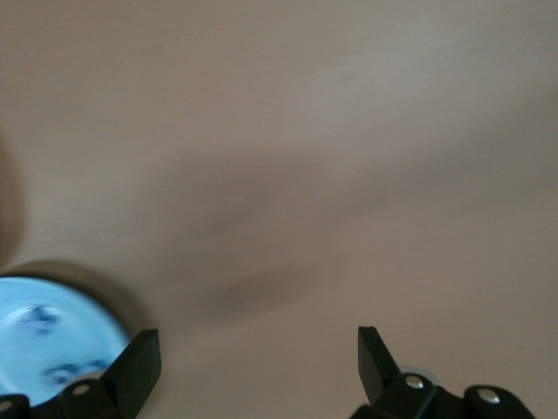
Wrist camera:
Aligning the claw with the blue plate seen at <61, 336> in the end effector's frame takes 19.7 centimetres left and 7.7 centimetres down.
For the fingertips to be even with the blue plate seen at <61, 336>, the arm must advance 14.9 centimetres.
